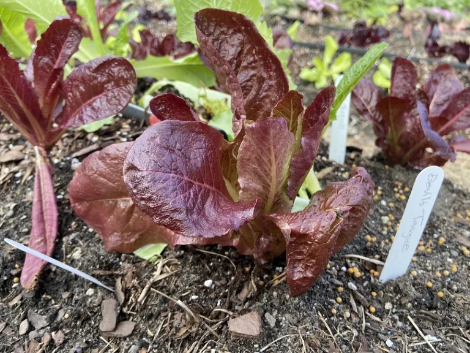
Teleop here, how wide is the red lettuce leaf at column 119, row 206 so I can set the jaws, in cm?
roughly 6.7 centimetres
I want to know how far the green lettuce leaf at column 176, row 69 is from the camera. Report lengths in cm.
roughly 53.2 centimetres
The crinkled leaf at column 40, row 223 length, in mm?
roughly 107 millimetres
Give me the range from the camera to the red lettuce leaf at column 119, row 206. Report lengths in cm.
roughly 35.2 centimetres
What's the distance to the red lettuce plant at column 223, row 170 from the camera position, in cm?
roughly 32.6 centimetres
